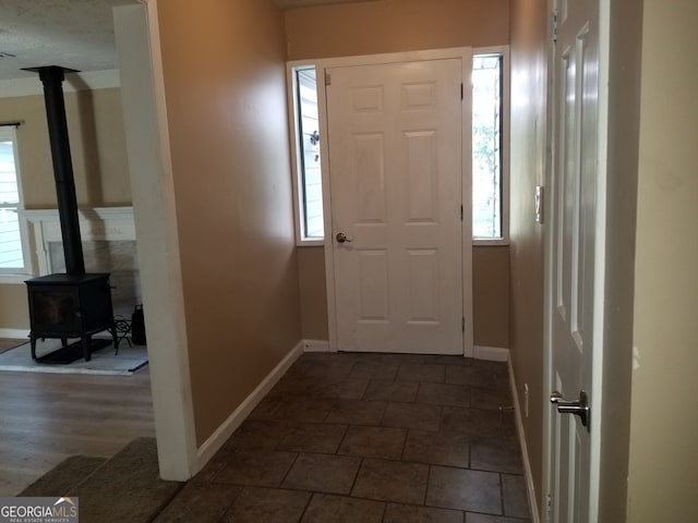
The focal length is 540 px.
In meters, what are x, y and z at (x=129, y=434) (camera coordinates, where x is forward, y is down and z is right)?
(2.99, 0.95, -1.21)

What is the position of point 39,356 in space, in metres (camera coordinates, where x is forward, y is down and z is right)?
(4.41, 0.78, -2.52)

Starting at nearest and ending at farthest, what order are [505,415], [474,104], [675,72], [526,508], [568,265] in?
[675,72] < [568,265] < [526,508] < [505,415] < [474,104]

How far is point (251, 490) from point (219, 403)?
1.82 ft

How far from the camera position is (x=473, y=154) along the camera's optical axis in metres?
3.74

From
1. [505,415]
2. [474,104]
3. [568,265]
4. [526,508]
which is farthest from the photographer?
[474,104]

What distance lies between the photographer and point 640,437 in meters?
0.73

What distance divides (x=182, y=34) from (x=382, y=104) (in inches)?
65.0

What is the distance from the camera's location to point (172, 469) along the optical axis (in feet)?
8.13

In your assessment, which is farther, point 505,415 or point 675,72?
point 505,415

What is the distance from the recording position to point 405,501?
2258 mm

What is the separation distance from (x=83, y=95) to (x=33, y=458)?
316 centimetres

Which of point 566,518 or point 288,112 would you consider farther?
point 288,112

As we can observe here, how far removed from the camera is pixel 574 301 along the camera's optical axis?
4.03 feet

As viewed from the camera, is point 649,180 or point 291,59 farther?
point 291,59

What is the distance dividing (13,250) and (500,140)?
14.8ft

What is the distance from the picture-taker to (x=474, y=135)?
3.74 meters

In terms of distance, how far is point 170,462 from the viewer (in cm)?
248

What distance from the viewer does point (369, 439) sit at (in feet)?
9.12

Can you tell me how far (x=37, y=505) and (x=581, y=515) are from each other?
2239mm

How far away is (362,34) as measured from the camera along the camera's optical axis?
3742mm

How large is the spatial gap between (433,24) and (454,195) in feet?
3.78

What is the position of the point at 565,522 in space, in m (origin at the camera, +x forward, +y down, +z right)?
(1.38, 0.66, 0.55)
